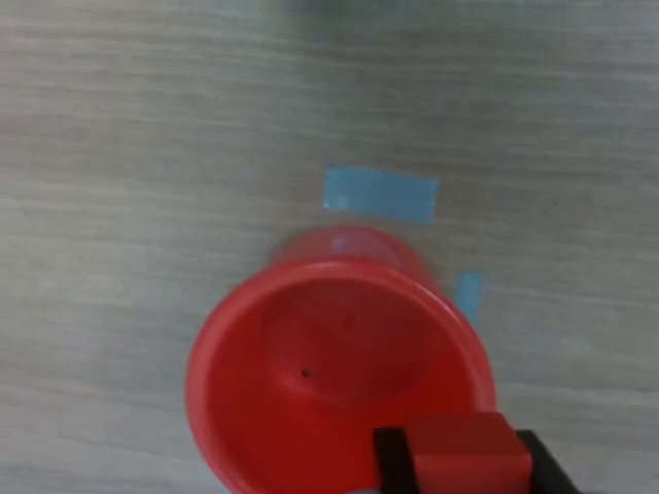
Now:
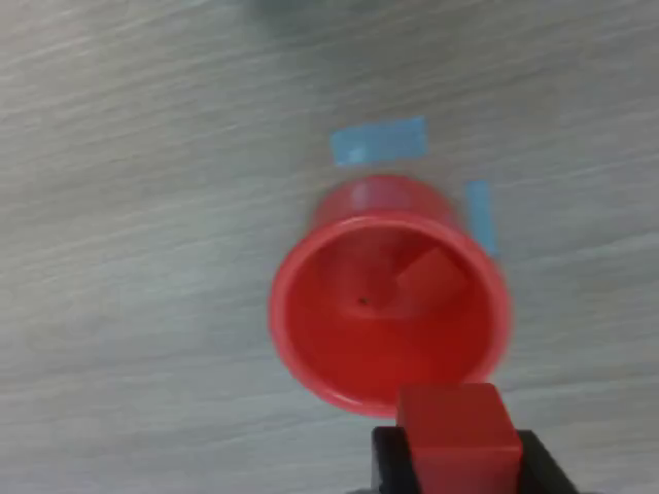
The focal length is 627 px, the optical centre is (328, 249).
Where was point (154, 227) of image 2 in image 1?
[82, 211]
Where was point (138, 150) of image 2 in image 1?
[94, 114]
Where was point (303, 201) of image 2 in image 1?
[270, 234]
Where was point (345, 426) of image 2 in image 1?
out of view
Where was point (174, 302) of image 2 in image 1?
[74, 308]
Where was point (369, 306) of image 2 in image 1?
[307, 381]
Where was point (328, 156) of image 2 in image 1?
[317, 192]
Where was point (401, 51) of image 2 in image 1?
[436, 100]
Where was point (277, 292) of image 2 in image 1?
[209, 330]
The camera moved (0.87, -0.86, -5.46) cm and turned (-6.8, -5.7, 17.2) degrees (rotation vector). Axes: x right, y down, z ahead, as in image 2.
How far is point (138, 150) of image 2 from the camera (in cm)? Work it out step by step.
In image 1: (94, 114)
Lens distortion: small
Without the rotation = (94, 114) rotated by (6.8, 5.7, -17.2) degrees = (117, 108)
Shift in y = 108 - 150 = -42 px
Pixels from centre = 108 - 249 = -141 px
Depth = (focal length * move down - pixels from centre * move ahead) / shift = (627 * (-0.86) - (-141) * (-5.46)) / (-42) = (-539.22 - 769.86) / (-42) = -1309.08 / (-42) = 31.2 cm
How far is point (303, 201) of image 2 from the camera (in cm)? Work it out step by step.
In image 1: (270, 234)
Lens distortion: small
Without the rotation = (270, 234) rotated by (6.8, 5.7, -17.2) degrees = (318, 169)
Shift in y = 169 - 201 = -32 px
Pixels from centre = 169 - 249 = -80 px
Depth = (focal length * move down - pixels from centre * move ahead) / shift = (627 * (-0.86) - (-80) * (-5.46)) / (-32) = (-539.22 - 436.8) / (-32) = -976.02 / (-32) = 30.5 cm
